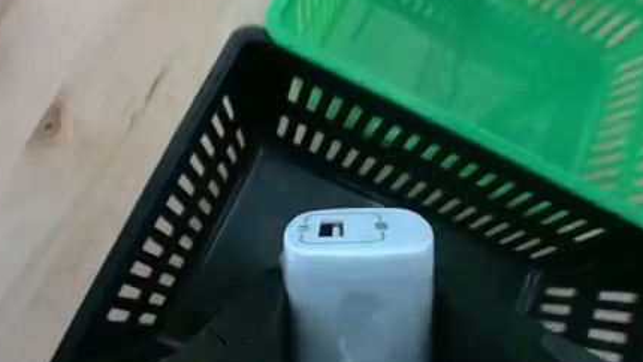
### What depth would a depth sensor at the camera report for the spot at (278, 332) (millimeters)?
It's about 79mm away.

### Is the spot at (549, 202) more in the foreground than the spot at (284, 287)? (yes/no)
no

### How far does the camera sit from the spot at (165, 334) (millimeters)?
Estimated at 164mm.

